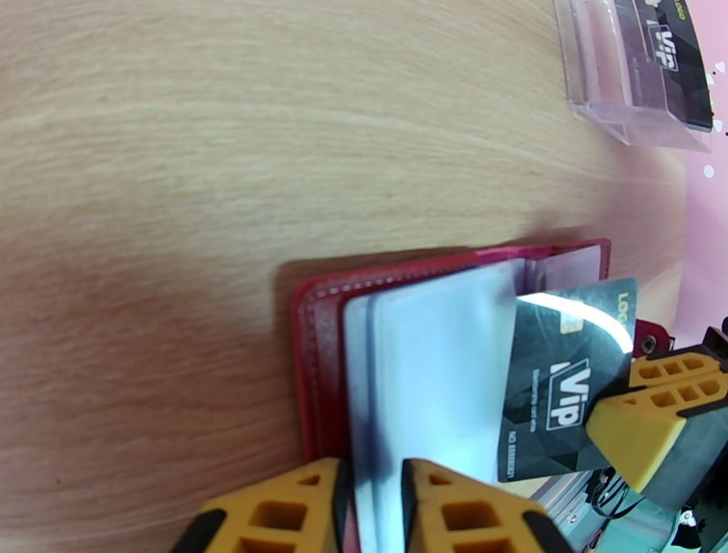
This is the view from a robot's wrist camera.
(1) If the loose sleeves located at [428, 364] and the dark card located at [555, 382] were packed in a box in reverse order from how the photo shows them, which side would the dark card located at [555, 382] be on, right or left?
Solution: left
(2) Would a gripper nudging the dark card located at [555, 382] straight to the image's closest side edge push it right or left?
Solution: right
